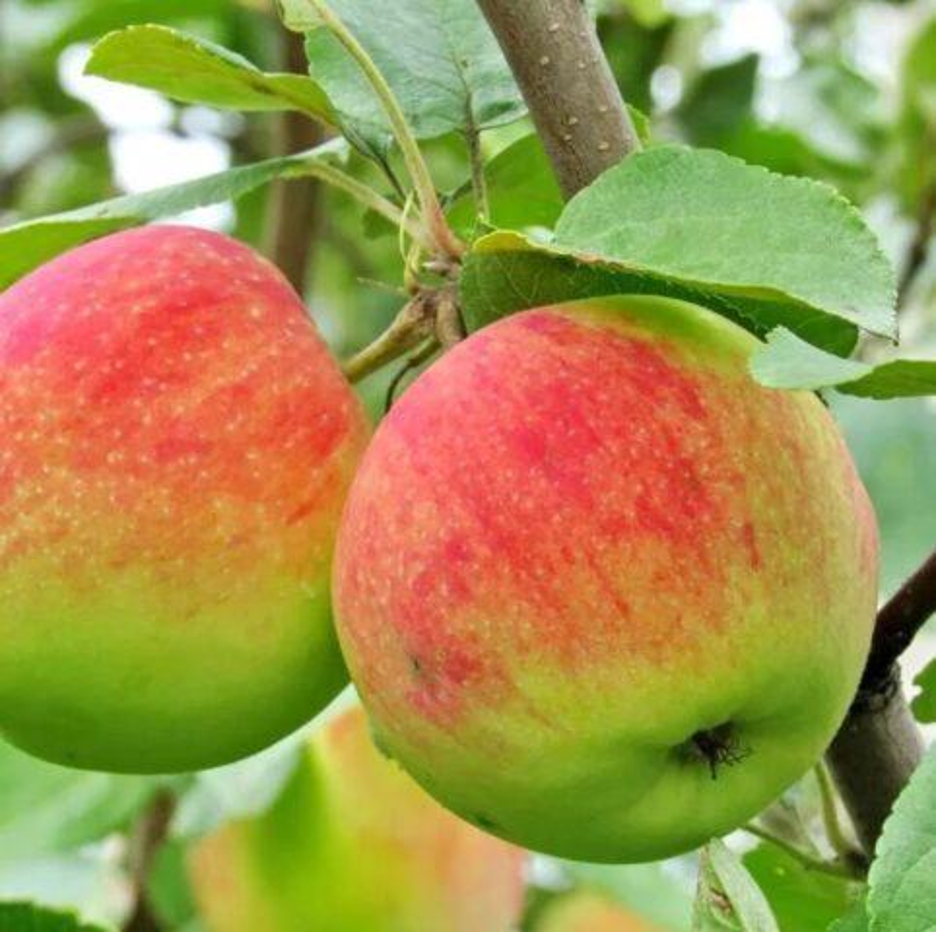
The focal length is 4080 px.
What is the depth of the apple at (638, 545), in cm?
49.8
